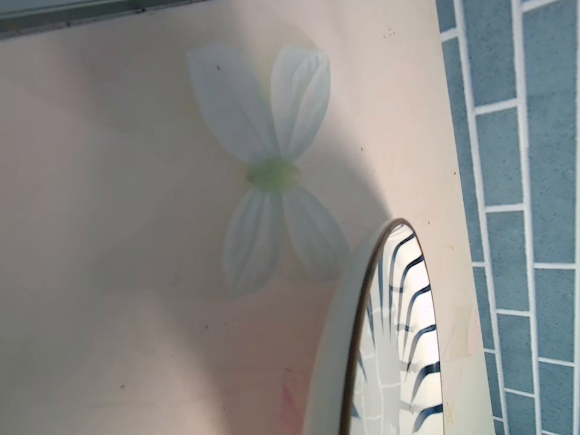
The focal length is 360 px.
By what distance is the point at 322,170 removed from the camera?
0.186 metres

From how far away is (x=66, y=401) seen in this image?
96 mm

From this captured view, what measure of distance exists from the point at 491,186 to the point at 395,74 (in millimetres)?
177

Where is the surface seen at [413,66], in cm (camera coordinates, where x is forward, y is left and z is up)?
(26.7, -8.7, 9.6)

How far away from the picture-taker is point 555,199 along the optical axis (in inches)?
12.71

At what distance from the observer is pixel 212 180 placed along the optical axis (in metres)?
0.138

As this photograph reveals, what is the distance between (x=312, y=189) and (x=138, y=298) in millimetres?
95

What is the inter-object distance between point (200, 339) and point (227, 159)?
6.3cm

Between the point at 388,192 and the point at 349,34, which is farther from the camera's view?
the point at 388,192

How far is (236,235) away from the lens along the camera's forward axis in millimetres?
144

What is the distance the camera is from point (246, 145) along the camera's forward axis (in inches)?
5.95

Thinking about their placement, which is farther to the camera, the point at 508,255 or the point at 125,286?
the point at 508,255

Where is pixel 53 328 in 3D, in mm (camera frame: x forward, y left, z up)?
(97, 63, -28)

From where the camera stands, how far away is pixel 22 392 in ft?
0.294

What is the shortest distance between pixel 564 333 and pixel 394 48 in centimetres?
33.9

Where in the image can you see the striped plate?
[323,401]

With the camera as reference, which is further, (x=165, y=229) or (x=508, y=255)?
(x=508, y=255)

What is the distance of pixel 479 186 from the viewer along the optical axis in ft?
1.180
